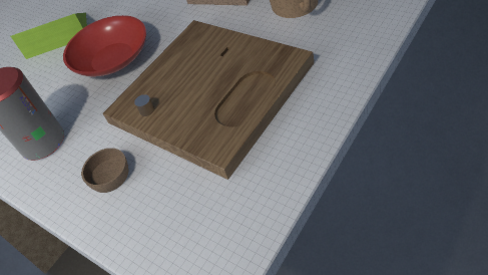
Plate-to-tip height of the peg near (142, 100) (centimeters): 2.0
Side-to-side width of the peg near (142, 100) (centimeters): 2.1
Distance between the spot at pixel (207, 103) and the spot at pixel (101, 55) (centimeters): 24.8
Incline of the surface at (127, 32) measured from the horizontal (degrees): 39
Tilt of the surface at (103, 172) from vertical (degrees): 90
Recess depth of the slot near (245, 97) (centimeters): 0.6
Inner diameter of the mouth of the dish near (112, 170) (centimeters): 5.3
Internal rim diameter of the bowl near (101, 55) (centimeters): 12.9
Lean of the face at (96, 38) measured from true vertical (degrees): 50
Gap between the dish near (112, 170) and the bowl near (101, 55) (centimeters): 13.7
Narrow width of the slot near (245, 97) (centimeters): 5.4
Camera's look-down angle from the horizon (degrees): 50
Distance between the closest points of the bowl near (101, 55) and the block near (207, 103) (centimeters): 2.8
